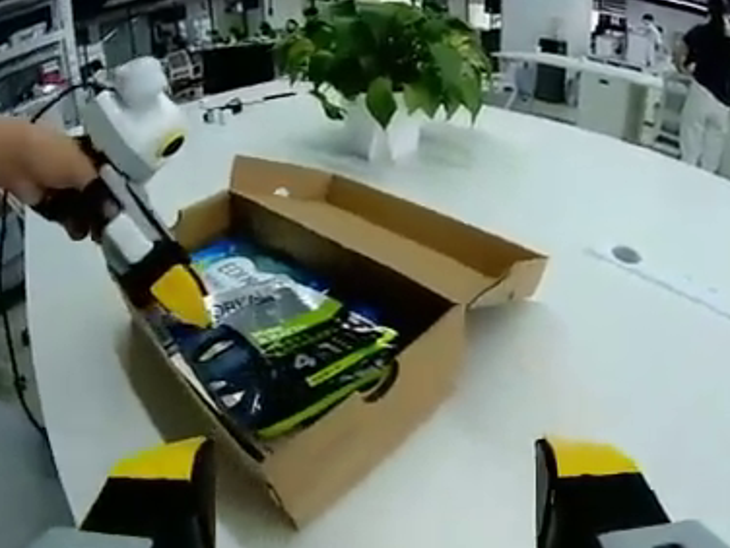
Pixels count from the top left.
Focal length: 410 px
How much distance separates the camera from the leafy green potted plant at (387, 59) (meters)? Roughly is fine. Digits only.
0.57
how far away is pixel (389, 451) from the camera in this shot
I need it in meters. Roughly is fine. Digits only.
0.26
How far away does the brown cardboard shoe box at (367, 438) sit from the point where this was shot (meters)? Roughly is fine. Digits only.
0.22
